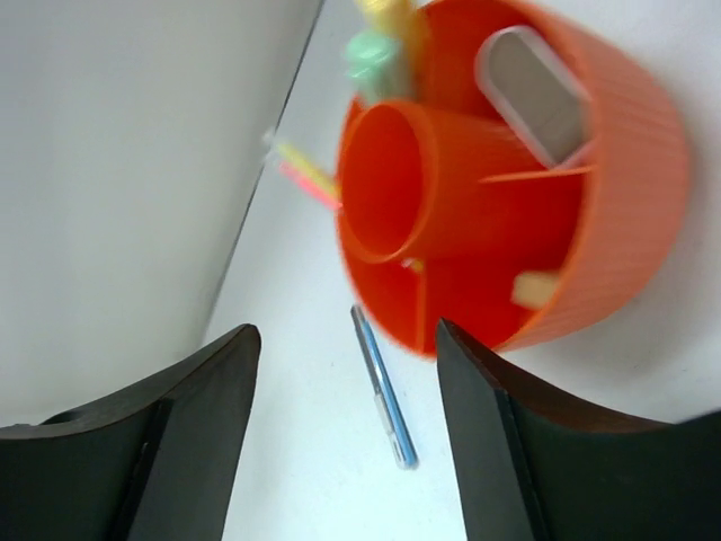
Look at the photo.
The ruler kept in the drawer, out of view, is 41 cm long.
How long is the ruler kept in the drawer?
41 cm
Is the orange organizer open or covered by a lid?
The orange organizer is open, with no lid on it.
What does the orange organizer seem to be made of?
Plastic
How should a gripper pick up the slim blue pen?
Gently, across its narrow middle
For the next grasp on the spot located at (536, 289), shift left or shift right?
right
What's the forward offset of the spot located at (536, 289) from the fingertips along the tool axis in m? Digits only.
0.029
